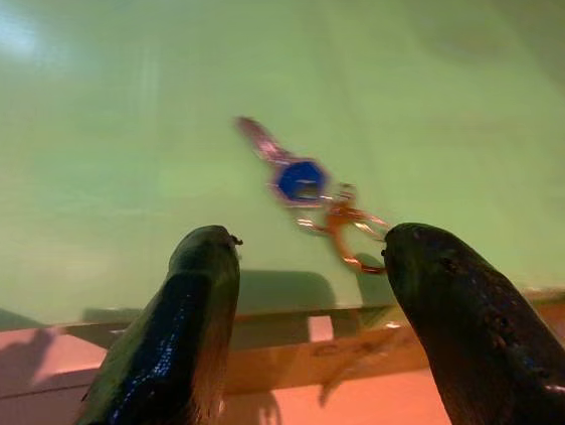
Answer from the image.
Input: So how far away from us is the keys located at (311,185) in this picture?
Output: That's 162mm.
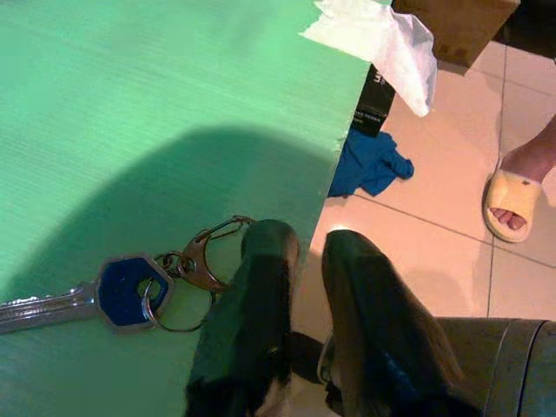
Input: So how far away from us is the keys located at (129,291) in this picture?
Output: That's 107mm.
